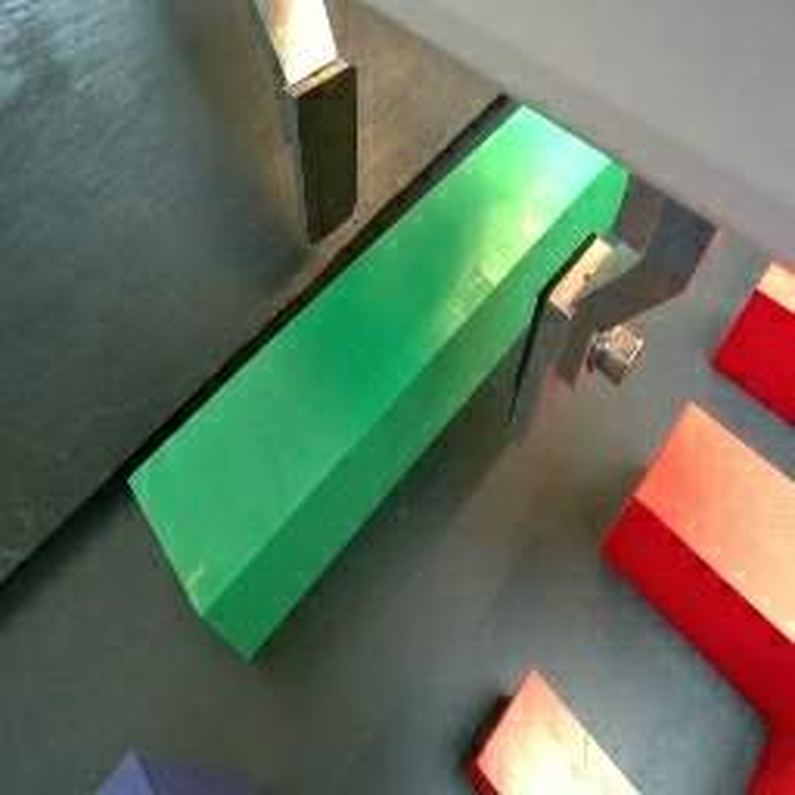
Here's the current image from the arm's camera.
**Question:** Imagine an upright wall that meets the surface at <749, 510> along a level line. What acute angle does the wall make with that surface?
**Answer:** Approx. 88°

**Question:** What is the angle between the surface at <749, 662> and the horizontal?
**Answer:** Approx. 90°

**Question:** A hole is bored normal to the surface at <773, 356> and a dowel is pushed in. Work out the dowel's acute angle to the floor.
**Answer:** Approx. 1°

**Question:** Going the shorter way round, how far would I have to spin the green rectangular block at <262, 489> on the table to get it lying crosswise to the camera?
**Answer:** Approx. 44°

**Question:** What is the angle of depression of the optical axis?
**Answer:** Approx. 56°

